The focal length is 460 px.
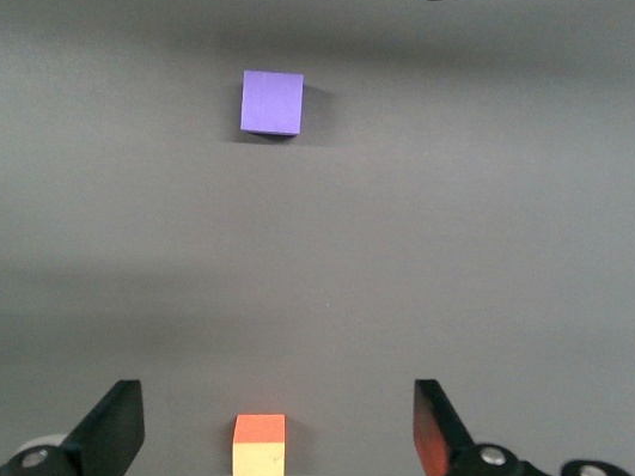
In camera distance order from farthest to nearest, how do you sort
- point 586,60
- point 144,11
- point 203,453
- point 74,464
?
1. point 203,453
2. point 586,60
3. point 144,11
4. point 74,464

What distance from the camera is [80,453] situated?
0.112 metres

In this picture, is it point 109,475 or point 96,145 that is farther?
point 96,145

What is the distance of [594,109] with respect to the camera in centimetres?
56.9

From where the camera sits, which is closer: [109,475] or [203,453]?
[109,475]

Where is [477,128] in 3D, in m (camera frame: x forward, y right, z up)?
(0.560, 0.192, 0.131)

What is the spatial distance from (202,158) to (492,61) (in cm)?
35.9

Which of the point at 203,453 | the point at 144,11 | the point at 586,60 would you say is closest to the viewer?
the point at 144,11

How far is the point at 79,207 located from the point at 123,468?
0.469 m

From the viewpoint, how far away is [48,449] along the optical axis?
0.108 m

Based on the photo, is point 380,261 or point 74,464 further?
point 380,261

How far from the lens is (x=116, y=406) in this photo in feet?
0.428

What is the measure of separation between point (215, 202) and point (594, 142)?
46.8 centimetres

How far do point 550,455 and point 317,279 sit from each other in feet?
1.340

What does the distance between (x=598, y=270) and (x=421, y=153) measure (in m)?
0.280

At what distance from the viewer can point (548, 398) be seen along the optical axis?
0.628 meters

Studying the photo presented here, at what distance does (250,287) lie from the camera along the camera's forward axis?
56.7cm

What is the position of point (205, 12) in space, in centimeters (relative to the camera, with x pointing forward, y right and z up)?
(51.0, -12.6, 25.4)

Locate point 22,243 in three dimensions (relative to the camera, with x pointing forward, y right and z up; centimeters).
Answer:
(53.4, -35.2, -0.7)

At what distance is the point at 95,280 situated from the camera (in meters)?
0.549

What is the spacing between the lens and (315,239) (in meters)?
0.565

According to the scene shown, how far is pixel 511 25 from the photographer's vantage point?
0.543 m

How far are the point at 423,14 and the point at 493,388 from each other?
47.6 centimetres
